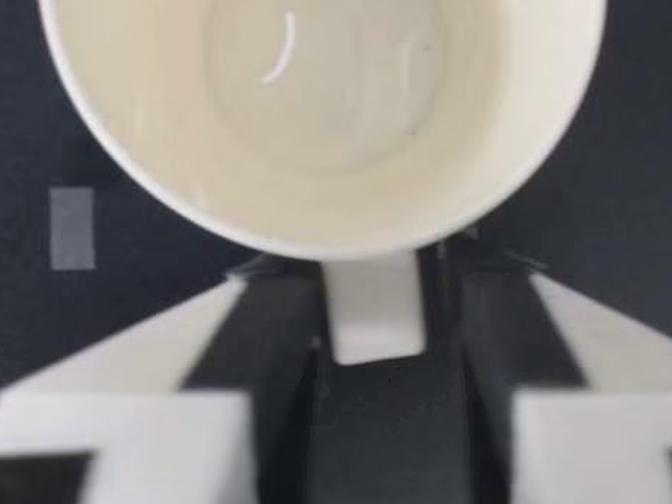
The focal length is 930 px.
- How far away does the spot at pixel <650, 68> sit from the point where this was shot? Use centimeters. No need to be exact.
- approximately 22 cm
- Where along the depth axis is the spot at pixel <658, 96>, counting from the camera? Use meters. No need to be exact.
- approximately 0.22 m
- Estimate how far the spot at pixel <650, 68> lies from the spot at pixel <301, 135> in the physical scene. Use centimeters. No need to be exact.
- approximately 9 cm
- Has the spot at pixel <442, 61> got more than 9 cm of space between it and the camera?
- yes
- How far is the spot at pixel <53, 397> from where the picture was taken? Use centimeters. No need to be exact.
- approximately 7 cm
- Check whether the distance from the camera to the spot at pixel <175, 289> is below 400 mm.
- yes
